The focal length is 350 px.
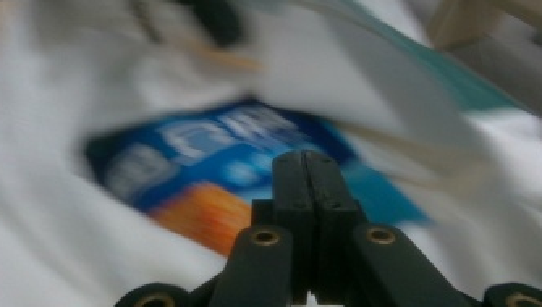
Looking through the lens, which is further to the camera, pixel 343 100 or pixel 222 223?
pixel 343 100

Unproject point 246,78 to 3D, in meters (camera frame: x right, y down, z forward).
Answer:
(-0.017, -0.052, 0.243)

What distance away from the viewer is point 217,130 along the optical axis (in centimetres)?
21.2

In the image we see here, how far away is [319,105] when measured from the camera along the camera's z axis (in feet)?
0.746

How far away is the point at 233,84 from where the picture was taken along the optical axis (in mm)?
242

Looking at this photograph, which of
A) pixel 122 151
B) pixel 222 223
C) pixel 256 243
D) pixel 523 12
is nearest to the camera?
pixel 256 243

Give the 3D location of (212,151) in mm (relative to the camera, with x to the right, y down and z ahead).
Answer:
(-33, -1, 198)

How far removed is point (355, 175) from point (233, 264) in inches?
5.69

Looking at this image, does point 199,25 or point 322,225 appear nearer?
point 322,225

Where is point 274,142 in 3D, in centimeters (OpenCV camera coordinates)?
(0.2, -0.6, 20.4)

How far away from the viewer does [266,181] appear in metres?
0.179

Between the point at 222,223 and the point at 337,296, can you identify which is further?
the point at 222,223

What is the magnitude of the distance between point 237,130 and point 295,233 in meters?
0.141

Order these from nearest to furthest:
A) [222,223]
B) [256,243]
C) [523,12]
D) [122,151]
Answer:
[256,243] → [222,223] → [122,151] → [523,12]

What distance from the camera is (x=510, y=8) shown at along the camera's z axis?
1.224 m

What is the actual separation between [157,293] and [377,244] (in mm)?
41

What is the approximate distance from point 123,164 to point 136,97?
47mm

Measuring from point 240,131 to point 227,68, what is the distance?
0.199 ft

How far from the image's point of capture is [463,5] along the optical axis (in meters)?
1.322

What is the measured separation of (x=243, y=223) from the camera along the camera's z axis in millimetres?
161

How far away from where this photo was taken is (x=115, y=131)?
213 millimetres

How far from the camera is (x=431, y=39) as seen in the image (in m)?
1.426
